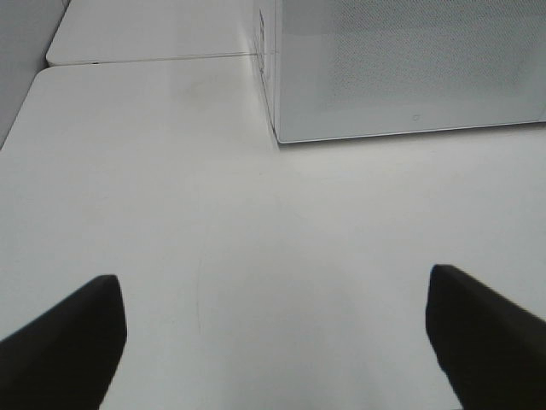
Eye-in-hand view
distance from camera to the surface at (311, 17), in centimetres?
about 41.4 cm
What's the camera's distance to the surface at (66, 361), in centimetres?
about 9.1 cm
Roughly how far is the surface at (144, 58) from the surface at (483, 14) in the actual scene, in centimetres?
about 49.3 cm
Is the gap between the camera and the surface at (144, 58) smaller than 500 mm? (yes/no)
no
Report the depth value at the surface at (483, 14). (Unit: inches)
about 17.1 in
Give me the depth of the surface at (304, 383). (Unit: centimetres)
about 34.7 cm
